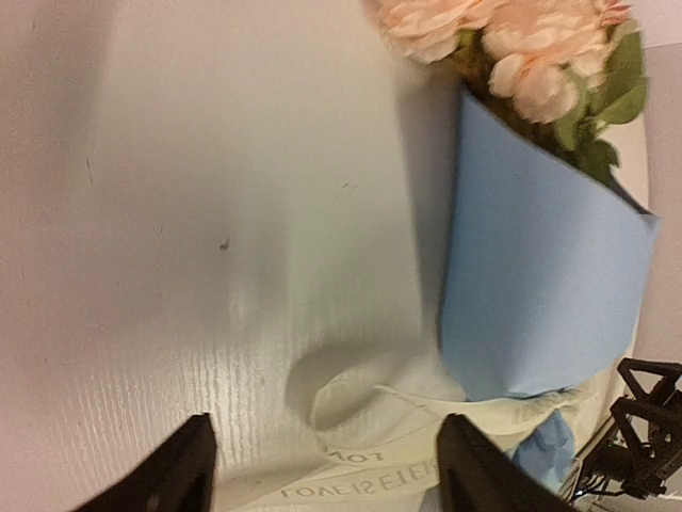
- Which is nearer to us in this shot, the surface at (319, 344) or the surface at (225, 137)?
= surface at (225, 137)
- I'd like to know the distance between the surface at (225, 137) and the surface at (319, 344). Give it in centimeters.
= 10.3
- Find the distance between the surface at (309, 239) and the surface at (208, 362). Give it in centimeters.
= 7.0
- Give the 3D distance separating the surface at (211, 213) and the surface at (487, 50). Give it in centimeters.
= 14.8
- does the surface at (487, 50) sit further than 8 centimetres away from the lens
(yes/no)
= Yes.
